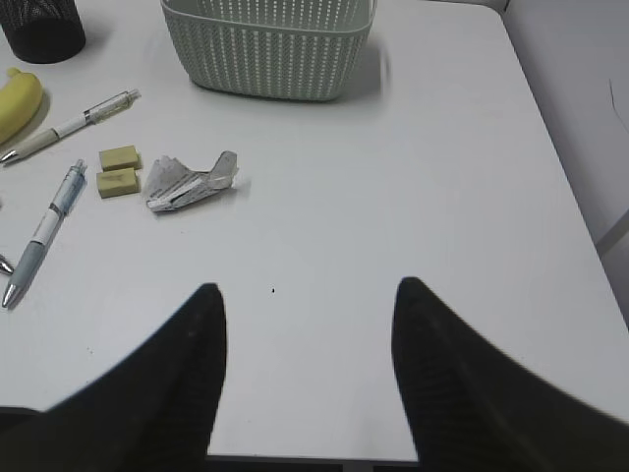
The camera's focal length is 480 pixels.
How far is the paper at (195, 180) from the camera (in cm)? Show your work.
True span ≈ 7.7 cm
Opposite edges: (145, 186), (234, 177)
Span in the image = √((234 − 145)² + (186 − 177)²) = 89 px
Depth = focal length × true span / span in the image = 480 × 7.7 / 89 = 41.5 cm
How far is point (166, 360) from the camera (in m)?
0.083
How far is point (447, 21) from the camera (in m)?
0.628
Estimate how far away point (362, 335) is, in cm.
35.4
